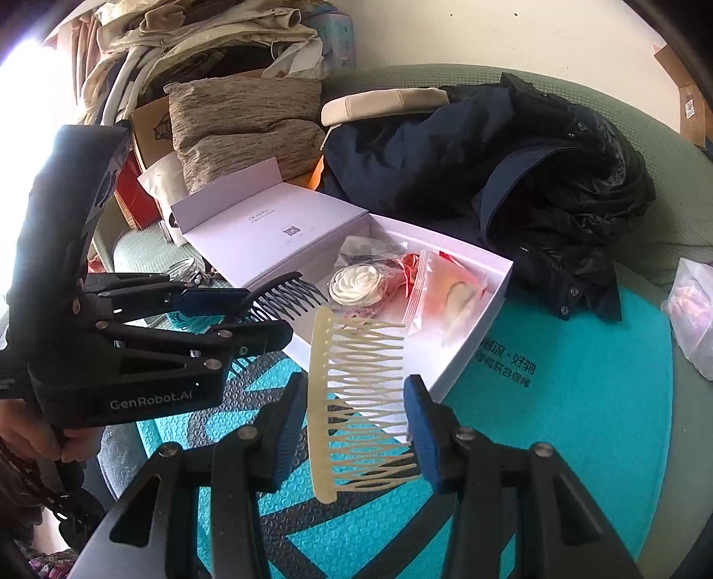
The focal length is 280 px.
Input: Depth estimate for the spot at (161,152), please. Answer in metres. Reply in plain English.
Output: The camera is 0.447 metres from the spot at (161,152).
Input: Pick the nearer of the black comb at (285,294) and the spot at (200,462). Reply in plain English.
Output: That would be the spot at (200,462).
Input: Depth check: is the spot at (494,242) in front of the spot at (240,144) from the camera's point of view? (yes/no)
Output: yes
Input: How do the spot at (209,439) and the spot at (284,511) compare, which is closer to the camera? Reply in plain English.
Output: The spot at (284,511) is the nearer one.
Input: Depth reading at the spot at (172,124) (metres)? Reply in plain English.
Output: Its depth is about 0.375 metres.
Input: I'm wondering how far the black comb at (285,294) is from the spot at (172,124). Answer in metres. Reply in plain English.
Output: They're about 0.527 metres apart.
